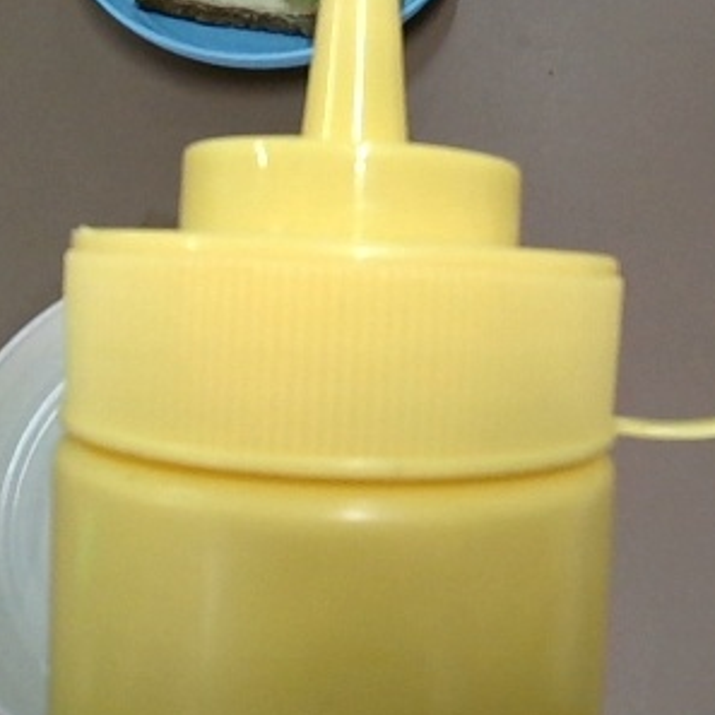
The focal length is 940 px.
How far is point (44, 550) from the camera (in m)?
0.35
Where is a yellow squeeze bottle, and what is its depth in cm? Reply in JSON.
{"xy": [338, 477], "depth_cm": 7.5}
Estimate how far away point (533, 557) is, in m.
0.08
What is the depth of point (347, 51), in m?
0.10
